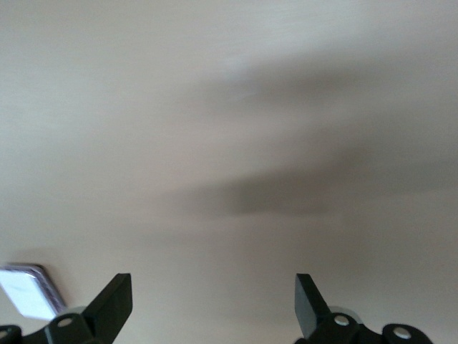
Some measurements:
1. Vertically, in the gripper's view, how far is the lavender phone at (25, 292) from the jaws' center line?
down 11.7 cm
2. How far in front of the end effector tip, along its axis, is the lavender phone at (25, 292)?
about 20.4 cm
3. Give the lateral move that would center the gripper on the lavender phone at (25, 292).
left 27.3 cm
